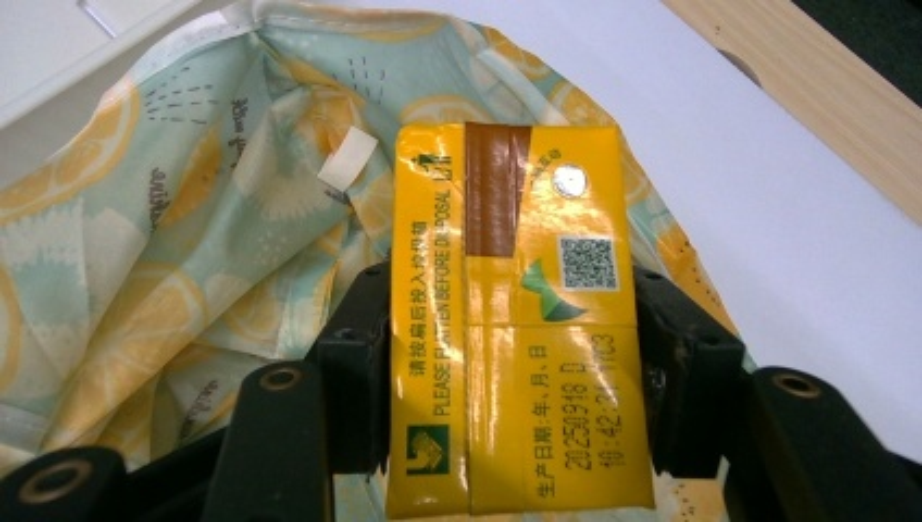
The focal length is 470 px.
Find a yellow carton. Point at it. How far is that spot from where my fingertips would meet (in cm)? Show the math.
Where the fingertips would meet: pixel (497, 288), depth ~ 11.2 cm
Yellow carton: pixel (520, 429), depth ~ 7.5 cm
Forward = object depth - fingertip depth = 7.5 - 11.2 = -3.7 cm
Right of the fingertips ~ 0.1 cm
Down from the fingertips ~ 2.0 cm
Straight-line distance = sqrt(forward**2 + right**2 + down**2) = sqrt((-3.7)**2 + 0.1**2 + 2.0**2) = 4.2 cm
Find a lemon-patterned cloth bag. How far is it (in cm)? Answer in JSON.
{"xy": [188, 251], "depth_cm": 12.7}
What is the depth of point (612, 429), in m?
0.076
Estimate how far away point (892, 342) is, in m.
0.209
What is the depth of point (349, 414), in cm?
7.2
